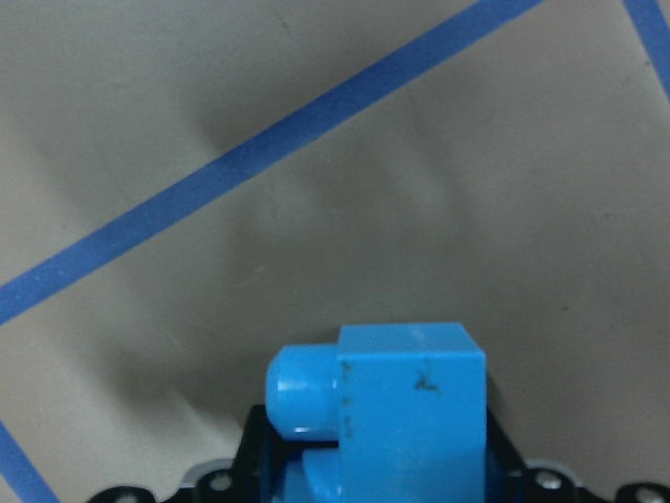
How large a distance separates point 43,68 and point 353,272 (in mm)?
109

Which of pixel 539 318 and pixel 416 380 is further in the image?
pixel 539 318

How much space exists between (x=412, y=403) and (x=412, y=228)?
0.175 ft

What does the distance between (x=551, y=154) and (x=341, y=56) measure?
0.237 ft

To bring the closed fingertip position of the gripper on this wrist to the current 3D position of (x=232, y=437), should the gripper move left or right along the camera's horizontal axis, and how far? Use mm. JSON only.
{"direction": "left", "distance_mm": 47}

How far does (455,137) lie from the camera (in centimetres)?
15.0

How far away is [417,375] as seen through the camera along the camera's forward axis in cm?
12.7

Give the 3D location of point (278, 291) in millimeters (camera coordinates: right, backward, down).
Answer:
(-19, -152, 13)

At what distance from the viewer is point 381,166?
0.15 m

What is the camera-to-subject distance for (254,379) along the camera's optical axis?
0.513 ft

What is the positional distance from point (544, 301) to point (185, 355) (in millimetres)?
117

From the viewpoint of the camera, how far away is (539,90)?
0.15m

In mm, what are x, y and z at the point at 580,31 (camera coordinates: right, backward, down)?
(75, -149, -68)

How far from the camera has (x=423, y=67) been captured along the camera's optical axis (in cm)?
14.7

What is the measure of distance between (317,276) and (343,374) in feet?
0.12

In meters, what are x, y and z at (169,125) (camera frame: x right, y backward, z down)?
(-0.051, -0.144, -0.037)

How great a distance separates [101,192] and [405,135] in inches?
3.69

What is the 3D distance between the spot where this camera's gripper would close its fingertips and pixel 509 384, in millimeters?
47

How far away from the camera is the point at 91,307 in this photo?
0.15 meters

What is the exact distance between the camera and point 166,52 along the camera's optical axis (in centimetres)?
14.2

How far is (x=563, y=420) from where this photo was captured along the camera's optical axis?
6.43 inches

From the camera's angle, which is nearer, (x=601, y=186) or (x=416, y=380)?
(x=416, y=380)

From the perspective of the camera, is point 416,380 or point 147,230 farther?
point 147,230

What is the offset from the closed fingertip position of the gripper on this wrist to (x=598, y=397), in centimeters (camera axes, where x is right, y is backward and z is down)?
(7.6, -0.3, -0.9)
